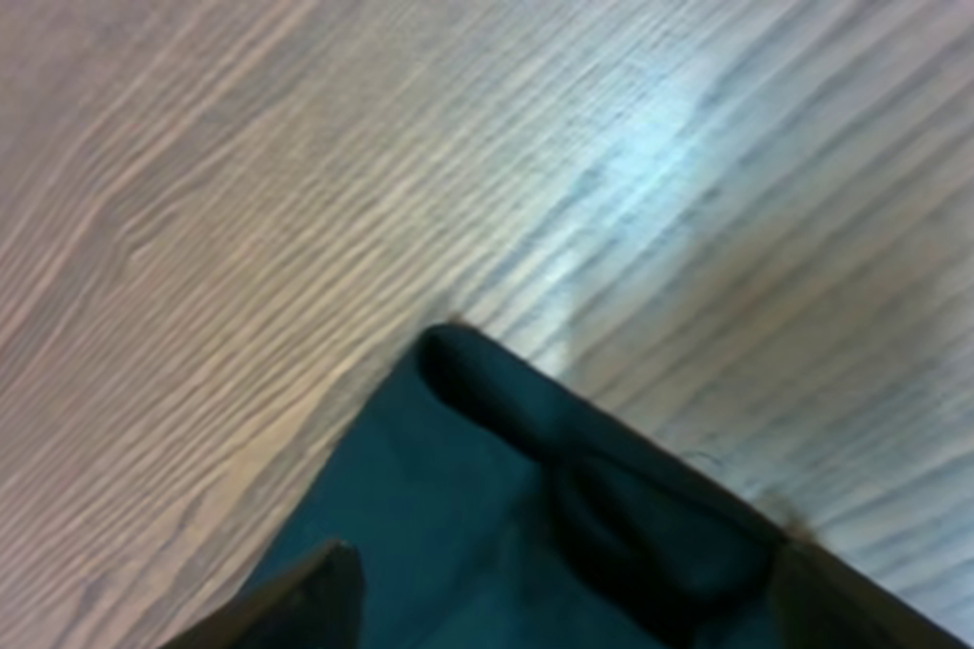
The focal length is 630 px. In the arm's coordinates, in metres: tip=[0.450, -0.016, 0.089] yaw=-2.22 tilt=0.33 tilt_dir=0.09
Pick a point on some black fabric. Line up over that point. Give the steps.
Black fabric: at (564, 561)
Where the gripper would land: (638, 402)
Error right in the image ≈ -0.022 m
Error up in the image ≈ -0.056 m
Image right, in the arm's axes = (cos(yaw), sin(yaw)) = (cos(-2.22), sin(-2.22)) = (-0.605, -0.797)
Image up, in the arm's axes = (-sin(yaw), cos(yaw)) = (0.797, -0.605)
Move = error right * image right + error up * image up = -0.022 * (-0.605, -0.797) + (-0.056) * (0.797, -0.605) = (-0.031, 0.051) m
Target = tip + move = (0.450, -0.016) + (-0.031, 0.051) = (0.419, 0.035) m
Distance to move = sqrt((-0.031)^2 + 0.051^2) = 0.060 m
Lined up before the move (within 0.02 m)? 0.060 >= 0.02, so no
